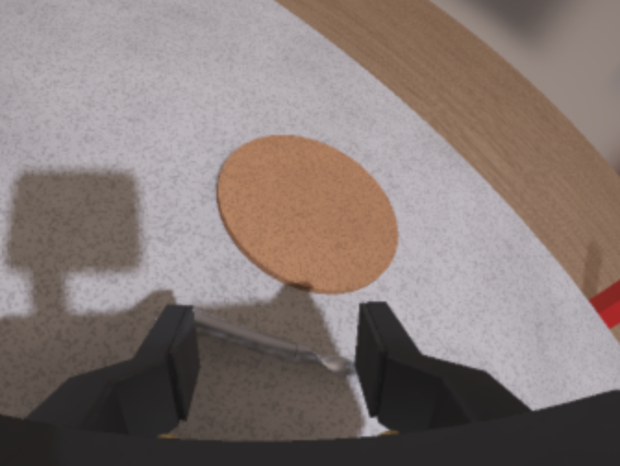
1. Which is farther from the spot the photo was taken from, point (x=448, y=117) or point (x=58, y=150)?
Point (x=448, y=117)
2. Which is farther from the spot the photo was taken from, the coaster at (x=306, y=215) or point (x=300, y=134)?
Point (x=300, y=134)
3. Which is farther from the spot the photo was taken from, point (x=197, y=145) or point (x=539, y=220)?
Point (x=539, y=220)
4. How far away does point (x=265, y=250) sit from the point where this was shot, in meters?
Roughly 0.162 m
5. What's the distance to point (x=189, y=211) from the camera position, in meters?
Roughly 0.163 m
6. Measure point (x=448, y=117) to the coaster at (x=306, y=215), straight line. In meters, please.
Roughly 2.343 m
